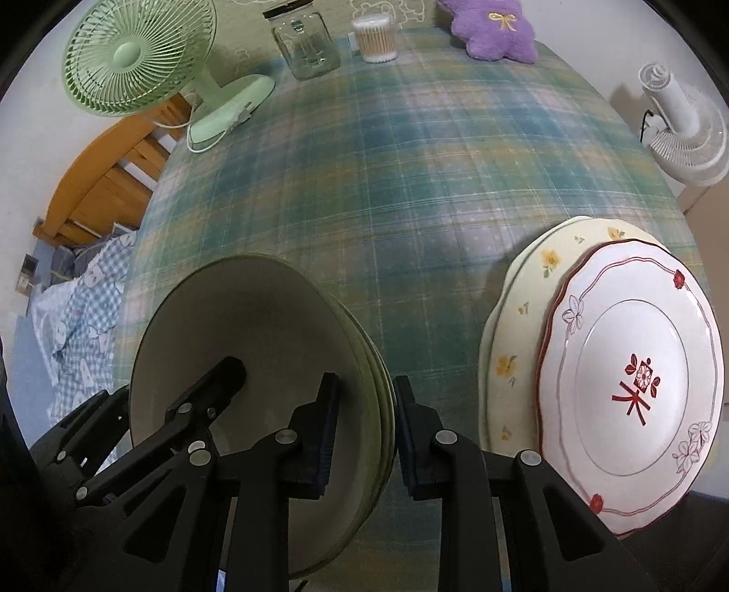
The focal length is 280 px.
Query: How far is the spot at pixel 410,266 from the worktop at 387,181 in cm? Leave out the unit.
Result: 8.2
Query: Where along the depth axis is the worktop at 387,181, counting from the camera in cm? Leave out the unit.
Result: 21.8
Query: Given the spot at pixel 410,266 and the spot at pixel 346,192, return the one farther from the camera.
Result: spot at pixel 346,192
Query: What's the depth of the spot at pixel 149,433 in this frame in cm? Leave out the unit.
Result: 10.0
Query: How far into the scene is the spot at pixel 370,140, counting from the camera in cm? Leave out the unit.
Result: 23.7
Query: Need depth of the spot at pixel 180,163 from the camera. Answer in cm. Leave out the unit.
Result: 32.4
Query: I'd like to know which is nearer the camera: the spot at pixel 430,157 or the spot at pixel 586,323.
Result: spot at pixel 586,323
